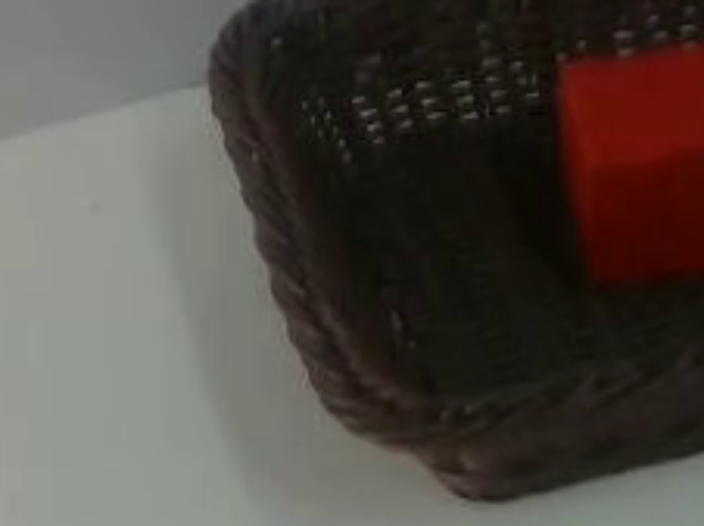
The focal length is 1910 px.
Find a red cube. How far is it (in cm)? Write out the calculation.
Position in the image: (655, 138)
Edge pixels: (643, 55), (672, 274)
Apparent span = √((672 − 643)² + (274 − 55)²) = 221 px
True span ≈ 6.7 cm
Distance = focal length × true span ÷ apparent span = 1910 × 6.7 ÷ 221 = 57.9 cm
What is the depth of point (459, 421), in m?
0.499
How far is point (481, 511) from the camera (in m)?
0.570
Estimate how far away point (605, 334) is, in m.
0.590
